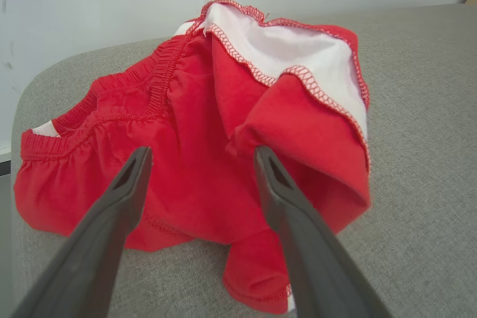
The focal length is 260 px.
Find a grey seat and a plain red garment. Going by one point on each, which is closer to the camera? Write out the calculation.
Grey seat: pixel (455, 148), depth ~ 18.6 cm
Plain red garment: pixel (201, 96), depth ~ 15.2 cm
Depths: 15.2 < 18.6
Answer: plain red garment
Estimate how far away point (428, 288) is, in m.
0.131
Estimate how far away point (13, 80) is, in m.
0.407
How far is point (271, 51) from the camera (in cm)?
14.2
